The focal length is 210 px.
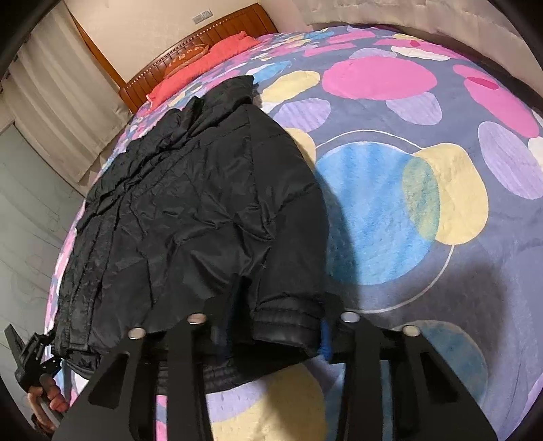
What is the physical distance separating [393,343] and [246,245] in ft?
0.33

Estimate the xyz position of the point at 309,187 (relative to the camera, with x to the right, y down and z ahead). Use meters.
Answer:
(0.022, -0.026, 0.130)

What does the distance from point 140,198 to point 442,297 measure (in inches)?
11.96

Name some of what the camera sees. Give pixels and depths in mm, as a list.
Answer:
- red pillow (204, 64): 990 mm
- spotted blanket (390, 210): 118 mm
- collar (238, 88): 270 mm
- hem (288, 329): 79 mm

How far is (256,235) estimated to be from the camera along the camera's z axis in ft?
0.44

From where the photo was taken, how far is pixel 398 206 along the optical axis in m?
0.12

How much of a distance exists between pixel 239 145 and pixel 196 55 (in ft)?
4.68

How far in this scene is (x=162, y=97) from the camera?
108.3cm

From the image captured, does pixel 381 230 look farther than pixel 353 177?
No

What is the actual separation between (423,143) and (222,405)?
0.23m

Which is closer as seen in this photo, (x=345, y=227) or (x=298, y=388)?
(x=298, y=388)

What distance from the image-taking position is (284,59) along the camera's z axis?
1.305 ft

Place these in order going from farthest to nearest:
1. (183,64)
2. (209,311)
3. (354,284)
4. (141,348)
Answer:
(183,64)
(354,284)
(209,311)
(141,348)

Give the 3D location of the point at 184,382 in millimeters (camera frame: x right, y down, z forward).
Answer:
(-25, 44, 43)

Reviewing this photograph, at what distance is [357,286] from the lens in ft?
0.35

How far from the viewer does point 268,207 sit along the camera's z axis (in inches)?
5.38

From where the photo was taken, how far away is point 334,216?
135mm

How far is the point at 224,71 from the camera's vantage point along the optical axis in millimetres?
646
